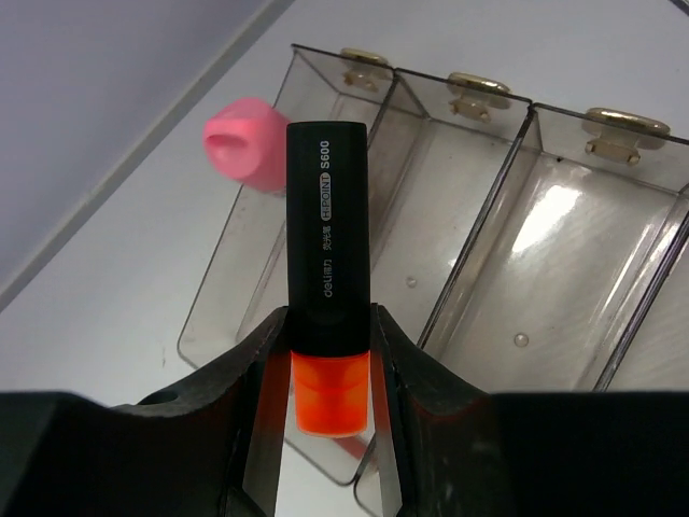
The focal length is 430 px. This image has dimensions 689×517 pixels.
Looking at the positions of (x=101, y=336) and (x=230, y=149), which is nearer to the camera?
(x=230, y=149)

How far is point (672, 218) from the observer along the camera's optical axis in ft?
0.74

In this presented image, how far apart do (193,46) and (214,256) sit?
0.783ft

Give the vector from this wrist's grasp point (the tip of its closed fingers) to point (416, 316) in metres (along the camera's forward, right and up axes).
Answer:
(0.135, 0.051, -0.017)

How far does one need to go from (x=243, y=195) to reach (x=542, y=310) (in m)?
0.20

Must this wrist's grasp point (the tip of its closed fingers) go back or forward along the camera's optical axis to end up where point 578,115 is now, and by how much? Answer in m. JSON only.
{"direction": "forward", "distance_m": 0.050}

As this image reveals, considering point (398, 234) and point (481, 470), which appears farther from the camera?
point (398, 234)

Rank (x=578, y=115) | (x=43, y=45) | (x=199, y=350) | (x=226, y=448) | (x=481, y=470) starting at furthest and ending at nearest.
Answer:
(x=43, y=45) > (x=199, y=350) > (x=578, y=115) > (x=226, y=448) > (x=481, y=470)

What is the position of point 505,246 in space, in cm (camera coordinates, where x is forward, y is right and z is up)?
(26.3, 9.8, 1.0)

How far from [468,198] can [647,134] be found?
105mm

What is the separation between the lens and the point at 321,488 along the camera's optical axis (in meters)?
0.30

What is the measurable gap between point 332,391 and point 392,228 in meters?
0.18

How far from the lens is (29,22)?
0.32m

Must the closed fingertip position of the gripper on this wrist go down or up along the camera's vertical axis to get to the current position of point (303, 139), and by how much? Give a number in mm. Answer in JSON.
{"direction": "up", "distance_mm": 55}

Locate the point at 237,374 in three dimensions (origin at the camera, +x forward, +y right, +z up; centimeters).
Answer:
(8.7, -2.2, -2.3)

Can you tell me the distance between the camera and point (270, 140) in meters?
0.20

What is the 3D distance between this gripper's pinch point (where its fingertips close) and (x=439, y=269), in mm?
148

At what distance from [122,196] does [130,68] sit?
12.9 centimetres

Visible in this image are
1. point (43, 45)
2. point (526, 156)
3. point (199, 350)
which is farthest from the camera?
point (43, 45)

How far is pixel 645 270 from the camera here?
229mm

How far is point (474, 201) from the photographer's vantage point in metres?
0.28

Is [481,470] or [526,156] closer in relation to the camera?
[481,470]

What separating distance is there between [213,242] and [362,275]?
0.893ft

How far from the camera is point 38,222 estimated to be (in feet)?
1.60

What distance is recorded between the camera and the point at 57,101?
1.258 feet

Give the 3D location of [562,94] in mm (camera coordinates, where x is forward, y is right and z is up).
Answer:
(262, 134, 104)

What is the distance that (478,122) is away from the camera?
10.52 inches
